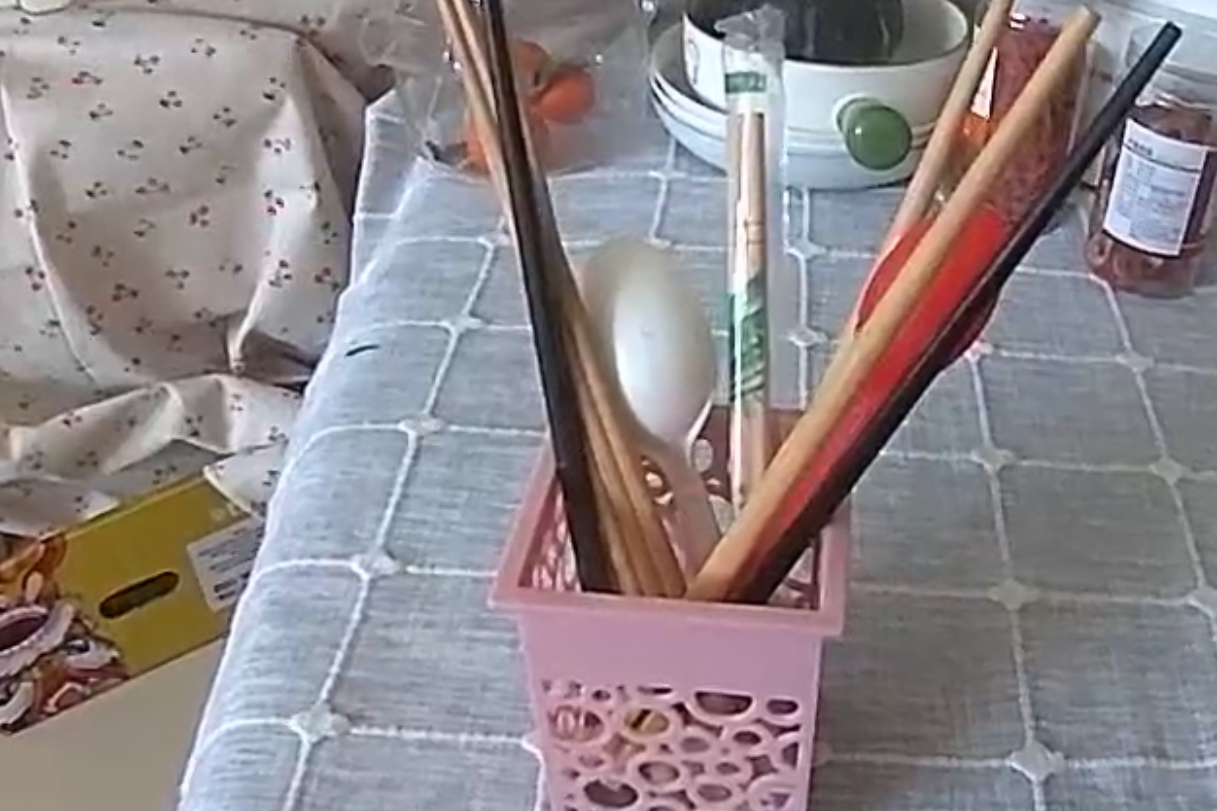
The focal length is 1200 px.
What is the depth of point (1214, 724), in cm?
34.9
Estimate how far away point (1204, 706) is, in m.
0.35
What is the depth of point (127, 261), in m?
0.63
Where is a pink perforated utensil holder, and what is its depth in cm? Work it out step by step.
Position in the image: (669, 710)
Edge pixels: (521, 644), (820, 696)
Size in the image = √((820 − 521)² + (696 − 644)²) = 303 px
Physical size ≈ 6.8 cm
Depth = focal length × physical size ÷ size in the image = 1200 × 6.8 ÷ 303 = 26.9 cm
